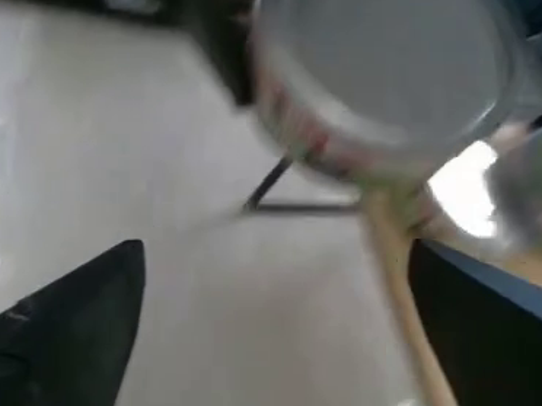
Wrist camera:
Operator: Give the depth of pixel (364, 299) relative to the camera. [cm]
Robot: Around 43.5 centimeters
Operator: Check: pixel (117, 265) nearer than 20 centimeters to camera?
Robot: Yes
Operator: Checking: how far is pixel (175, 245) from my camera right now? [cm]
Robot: Around 37.8 centimeters
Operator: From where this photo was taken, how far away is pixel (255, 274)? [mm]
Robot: Around 397 millimeters
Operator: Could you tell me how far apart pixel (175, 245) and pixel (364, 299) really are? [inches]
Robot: Around 7.0 inches
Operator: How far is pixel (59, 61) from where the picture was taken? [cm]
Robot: Around 41.4 centimeters
